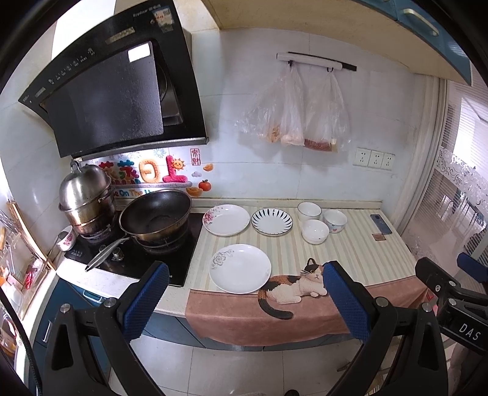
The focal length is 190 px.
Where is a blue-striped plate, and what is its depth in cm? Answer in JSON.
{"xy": [271, 221], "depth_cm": 82.9}
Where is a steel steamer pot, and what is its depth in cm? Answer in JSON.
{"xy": [85, 198], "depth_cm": 55.1}
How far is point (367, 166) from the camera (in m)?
0.76
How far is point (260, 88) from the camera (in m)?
0.60
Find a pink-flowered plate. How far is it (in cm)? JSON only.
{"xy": [226, 219], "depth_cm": 84.1}
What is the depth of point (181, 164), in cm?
80.6
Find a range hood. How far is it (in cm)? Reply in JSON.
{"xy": [116, 100], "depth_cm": 41.9}
